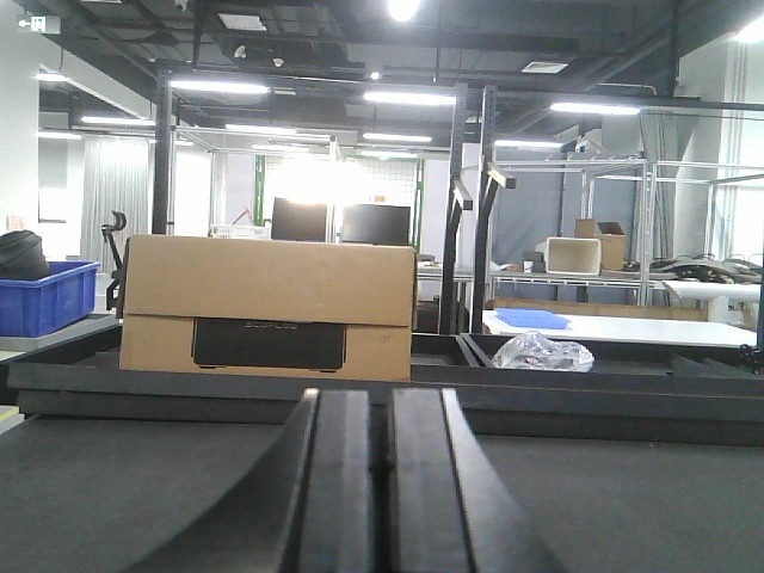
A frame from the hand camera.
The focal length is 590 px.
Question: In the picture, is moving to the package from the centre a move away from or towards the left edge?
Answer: towards

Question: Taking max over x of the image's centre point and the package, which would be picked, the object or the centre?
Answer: the centre

